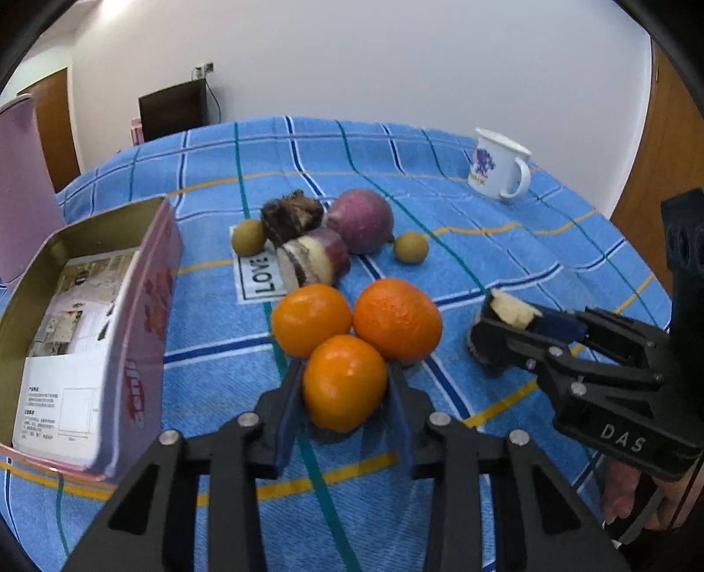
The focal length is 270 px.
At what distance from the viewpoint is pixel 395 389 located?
0.096 metres

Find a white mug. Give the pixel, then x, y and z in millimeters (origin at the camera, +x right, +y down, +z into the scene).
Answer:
(500,165), at (229, -199, 311)

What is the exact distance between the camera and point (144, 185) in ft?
0.834

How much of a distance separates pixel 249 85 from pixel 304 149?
139.8 centimetres

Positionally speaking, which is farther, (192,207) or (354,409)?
(192,207)

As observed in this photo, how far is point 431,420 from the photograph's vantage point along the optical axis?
0.076 metres

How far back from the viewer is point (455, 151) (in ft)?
1.301

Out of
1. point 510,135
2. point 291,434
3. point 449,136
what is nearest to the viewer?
point 291,434

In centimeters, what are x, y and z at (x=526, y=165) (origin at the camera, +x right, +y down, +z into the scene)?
(26.2, -19.6, 28.6)

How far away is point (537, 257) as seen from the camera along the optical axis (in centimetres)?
23.5

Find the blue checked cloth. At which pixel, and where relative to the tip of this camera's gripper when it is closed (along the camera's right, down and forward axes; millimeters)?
(528, 264), offset (189, -72, 97)

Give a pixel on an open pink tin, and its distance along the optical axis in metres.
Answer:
(150, 308), 0.121 metres

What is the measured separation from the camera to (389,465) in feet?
0.334

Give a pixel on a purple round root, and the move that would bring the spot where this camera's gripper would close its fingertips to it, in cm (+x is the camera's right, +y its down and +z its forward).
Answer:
[363, 220], offset (1.3, -9.0, 4.8)

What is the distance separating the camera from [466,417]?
0.118 m

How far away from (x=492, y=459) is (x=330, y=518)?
2.71 inches

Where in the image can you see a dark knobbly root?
[291,216]

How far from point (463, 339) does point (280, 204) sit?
0.151 meters

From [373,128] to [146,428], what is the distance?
1.473 feet

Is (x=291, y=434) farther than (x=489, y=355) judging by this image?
No

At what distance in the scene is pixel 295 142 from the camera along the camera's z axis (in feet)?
1.073

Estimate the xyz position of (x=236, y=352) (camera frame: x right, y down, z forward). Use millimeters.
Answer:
(-59, 28, 136)
